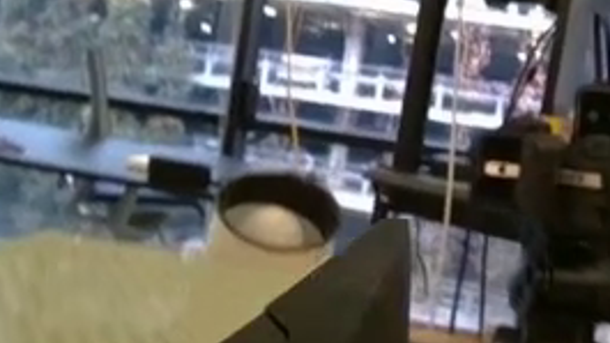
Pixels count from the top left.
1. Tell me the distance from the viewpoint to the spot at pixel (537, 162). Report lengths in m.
0.526 m or so.
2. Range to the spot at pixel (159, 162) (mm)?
The spot at pixel (159, 162) sits about 2198 mm away.
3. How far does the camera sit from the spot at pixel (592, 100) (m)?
About 0.564 m from the camera.
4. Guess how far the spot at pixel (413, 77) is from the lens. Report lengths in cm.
Roughly 125.0 cm from the viewpoint.
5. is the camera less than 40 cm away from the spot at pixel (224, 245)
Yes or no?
No.
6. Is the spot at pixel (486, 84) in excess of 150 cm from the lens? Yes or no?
Yes.
